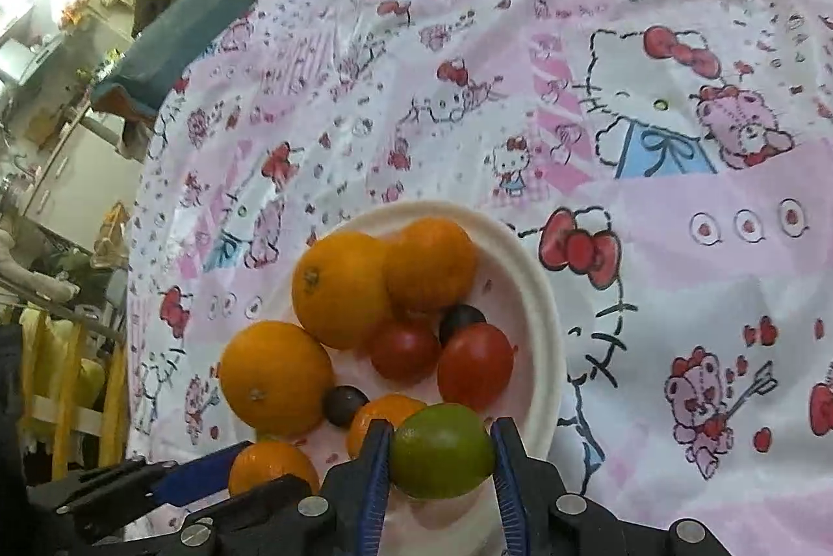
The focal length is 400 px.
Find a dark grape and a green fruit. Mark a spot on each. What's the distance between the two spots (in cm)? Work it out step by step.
Dark grape: pixel (340, 402), depth ≈ 19.9 cm
Green fruit: pixel (442, 455), depth ≈ 10.7 cm
Offset in the image plane ≈ 5.2 cm
Depth offset = 19.9 - 10.7 = 9.2 cm
Total distance = √(offset in the image plane² + depth offset²) = √(5.2² + 9.2²) = 10.6 cm
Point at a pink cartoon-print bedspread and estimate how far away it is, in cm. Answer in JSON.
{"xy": [734, 92], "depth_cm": 14.6}
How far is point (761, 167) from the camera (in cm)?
13.1
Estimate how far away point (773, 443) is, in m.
0.115
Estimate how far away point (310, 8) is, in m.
0.400
